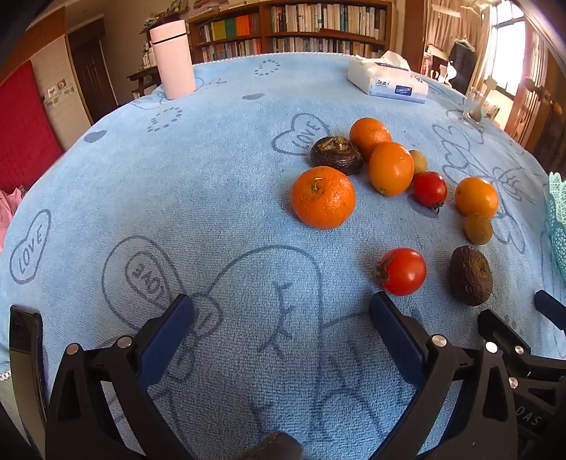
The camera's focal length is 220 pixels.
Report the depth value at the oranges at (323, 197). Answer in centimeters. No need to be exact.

Somewhere near 11 cm.

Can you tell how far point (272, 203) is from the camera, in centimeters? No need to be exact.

Somewhere near 15 cm.

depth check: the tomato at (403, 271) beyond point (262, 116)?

No

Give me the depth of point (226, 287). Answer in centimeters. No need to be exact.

11 cm, roughly.

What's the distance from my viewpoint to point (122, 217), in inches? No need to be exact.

Looks like 6 in.

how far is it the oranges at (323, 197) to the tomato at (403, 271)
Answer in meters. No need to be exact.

Close to 0.06 m.

